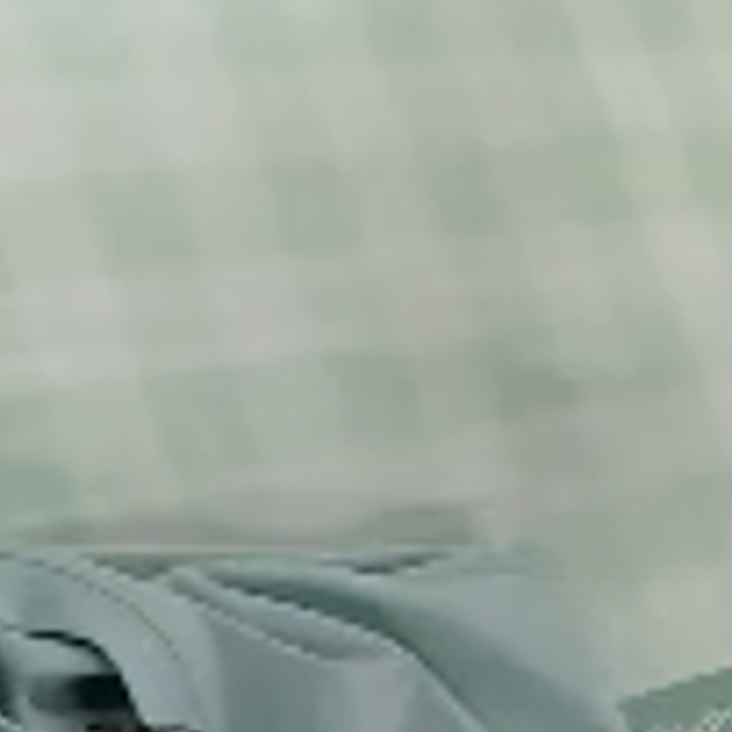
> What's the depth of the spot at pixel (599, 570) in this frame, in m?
0.68
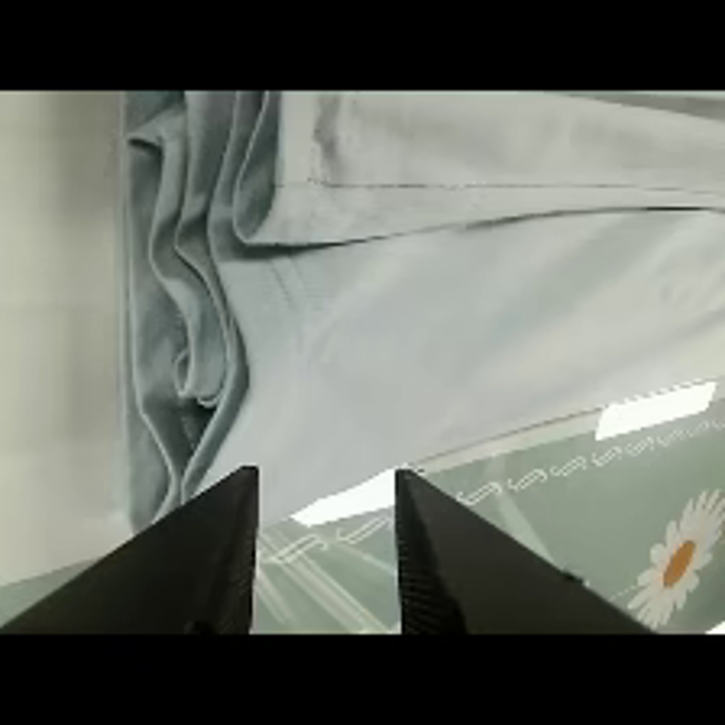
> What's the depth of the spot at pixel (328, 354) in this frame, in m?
0.26
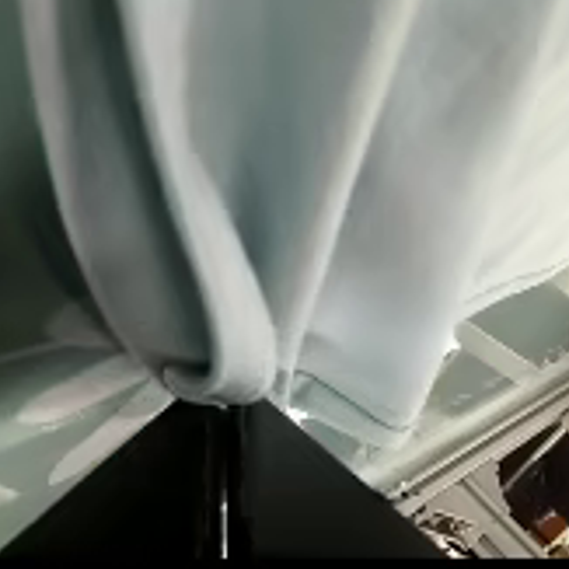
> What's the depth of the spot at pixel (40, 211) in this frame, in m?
0.11
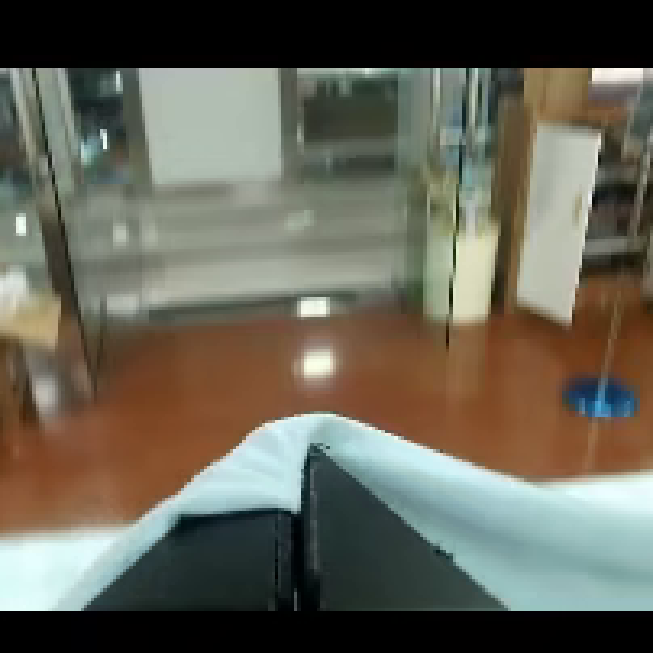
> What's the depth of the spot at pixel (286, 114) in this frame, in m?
1.65
